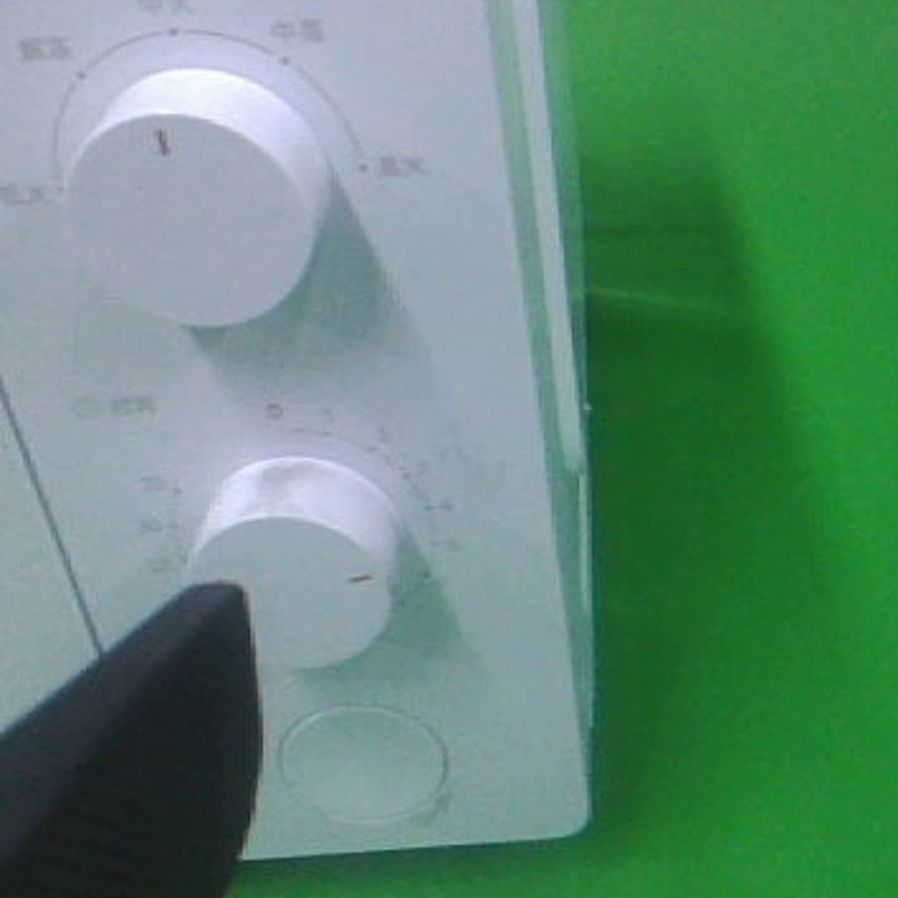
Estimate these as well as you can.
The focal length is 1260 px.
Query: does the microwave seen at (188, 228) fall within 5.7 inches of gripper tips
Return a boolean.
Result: true
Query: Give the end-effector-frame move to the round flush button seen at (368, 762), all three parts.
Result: 2.1 inches to the left; 4.1 inches down; 4.8 inches forward
